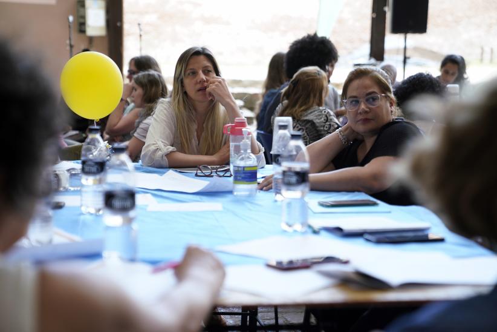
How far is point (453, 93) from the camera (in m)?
3.979
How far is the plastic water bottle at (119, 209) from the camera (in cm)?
145.3
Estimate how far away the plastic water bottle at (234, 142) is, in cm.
296.9
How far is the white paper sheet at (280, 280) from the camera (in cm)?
136.2
